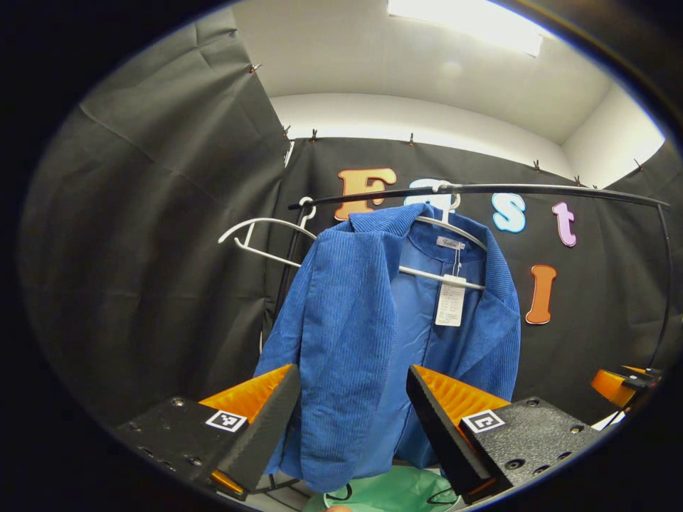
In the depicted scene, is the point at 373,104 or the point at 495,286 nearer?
the point at 495,286

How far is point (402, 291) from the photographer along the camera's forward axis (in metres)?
0.338

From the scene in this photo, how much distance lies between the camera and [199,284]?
61.5 cm

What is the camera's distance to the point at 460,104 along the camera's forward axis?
1.627 meters

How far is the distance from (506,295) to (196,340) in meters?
0.828

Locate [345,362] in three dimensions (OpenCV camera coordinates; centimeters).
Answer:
(0.3, 14.7, 25.0)

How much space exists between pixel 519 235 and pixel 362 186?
0.762 metres

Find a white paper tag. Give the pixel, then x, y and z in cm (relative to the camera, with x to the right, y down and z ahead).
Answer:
[449, 306], at (18.1, 9.8, 34.5)

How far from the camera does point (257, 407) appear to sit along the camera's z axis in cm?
8.3

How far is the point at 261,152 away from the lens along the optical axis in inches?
33.95

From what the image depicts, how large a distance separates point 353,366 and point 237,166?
82.3 centimetres

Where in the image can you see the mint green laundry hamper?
[393,492]

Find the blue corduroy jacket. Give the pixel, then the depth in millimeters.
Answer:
(358,341), 254 millimeters

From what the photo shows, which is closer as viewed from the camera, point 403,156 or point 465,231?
point 465,231

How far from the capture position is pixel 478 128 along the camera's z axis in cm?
153.3

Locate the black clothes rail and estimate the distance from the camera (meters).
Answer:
[543,190], 0.246 meters

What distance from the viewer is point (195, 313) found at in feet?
1.931

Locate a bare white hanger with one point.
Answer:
(258, 238)

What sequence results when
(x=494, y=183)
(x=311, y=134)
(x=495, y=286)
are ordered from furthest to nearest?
(x=311, y=134)
(x=494, y=183)
(x=495, y=286)

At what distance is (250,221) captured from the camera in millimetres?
427

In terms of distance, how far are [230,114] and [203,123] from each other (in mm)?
151

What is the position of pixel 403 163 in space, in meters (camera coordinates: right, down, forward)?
(0.297, -0.519, 1.010)
